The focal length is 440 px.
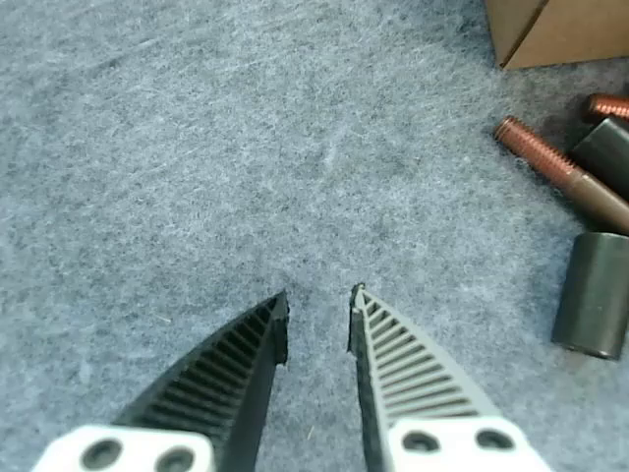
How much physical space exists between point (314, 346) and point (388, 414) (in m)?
0.061

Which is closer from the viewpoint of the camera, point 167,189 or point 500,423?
point 500,423

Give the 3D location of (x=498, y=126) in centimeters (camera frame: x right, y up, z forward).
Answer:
(6.1, 3.6, 14.7)

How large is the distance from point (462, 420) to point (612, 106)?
12.0cm

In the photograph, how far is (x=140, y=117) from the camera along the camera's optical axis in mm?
160

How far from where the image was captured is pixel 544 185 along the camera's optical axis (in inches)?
5.74

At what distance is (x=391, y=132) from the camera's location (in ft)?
0.501

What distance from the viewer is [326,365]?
0.458 ft

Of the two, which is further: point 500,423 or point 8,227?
point 8,227

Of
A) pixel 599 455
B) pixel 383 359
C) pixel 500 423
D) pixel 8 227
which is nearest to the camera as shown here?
pixel 500 423

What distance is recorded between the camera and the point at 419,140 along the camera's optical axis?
0.152 m

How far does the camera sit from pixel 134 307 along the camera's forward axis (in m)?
0.147

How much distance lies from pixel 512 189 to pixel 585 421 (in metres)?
0.074

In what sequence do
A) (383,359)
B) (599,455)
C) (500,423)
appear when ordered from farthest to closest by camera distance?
(599,455) > (383,359) > (500,423)

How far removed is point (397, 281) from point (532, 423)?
57 millimetres

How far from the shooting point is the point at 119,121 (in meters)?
0.161

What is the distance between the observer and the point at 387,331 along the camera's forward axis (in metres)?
0.106

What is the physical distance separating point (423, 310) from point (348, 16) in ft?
0.355

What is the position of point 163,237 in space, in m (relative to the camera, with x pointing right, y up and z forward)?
(-0.051, -0.001, 0.151)

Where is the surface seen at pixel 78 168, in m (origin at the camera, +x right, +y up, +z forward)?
(-0.084, 0.024, 0.158)

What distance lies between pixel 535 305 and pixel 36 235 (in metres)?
0.167

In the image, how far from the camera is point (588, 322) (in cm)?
12.4

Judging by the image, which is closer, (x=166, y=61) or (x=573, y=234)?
(x=573, y=234)
